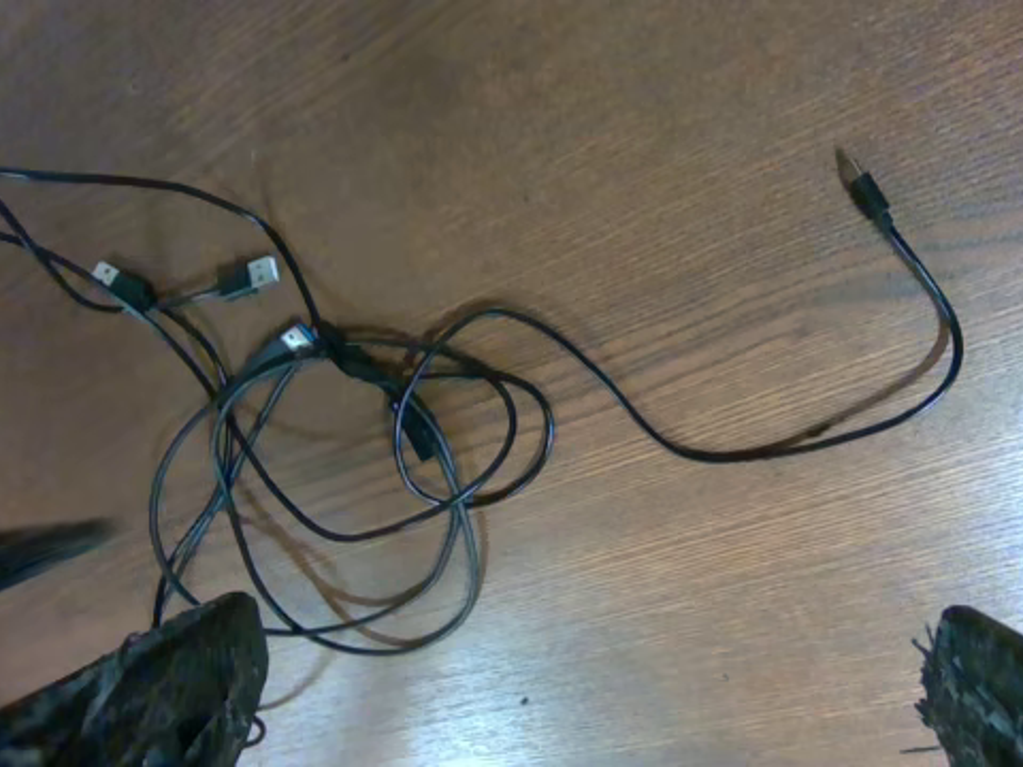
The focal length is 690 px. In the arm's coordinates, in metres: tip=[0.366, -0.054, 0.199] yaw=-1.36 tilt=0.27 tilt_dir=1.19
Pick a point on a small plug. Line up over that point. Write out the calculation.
Small plug: pixel (128, 286)
Spot straight below the gripper: (719, 331)
Gap right in the picture ~ -0.299 m
Gap up in the picture ~ 0.009 m
Picture right, in the arm's axes = (cos(yaw), sin(yaw)) = (cos(-1.36), sin(-1.36)) = (0.209, -0.978)
Picture up, in the arm's axes = (-sin(yaw), cos(yaw)) = (0.978, 0.209)
Move = gap right * picture right + gap up * picture up = -0.299 * (0.209, -0.978) + 0.009 * (0.978, 0.209) = (-0.054, 0.294) m
Target = tip + move = (0.366, -0.054) + (-0.054, 0.294) = (0.312, 0.240) m
Distance to move = sqrt((-0.054)**2 + 0.294**2) = 0.299 m
Already lined up (within 0.02 m)? 0.299 >= 0.02, so no
